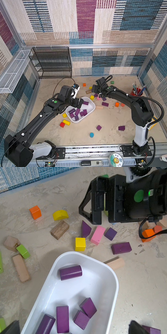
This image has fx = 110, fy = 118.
Where is the bin at (72, 291) left-right relative to the gripper fingers, and how far?
Answer:
0.007 meters left
Camera-to-bin at (72, 291) range?
[A] 0.304 meters [B] 0.427 meters [C] 0.842 meters [D] 0.600 meters
Answer:
A
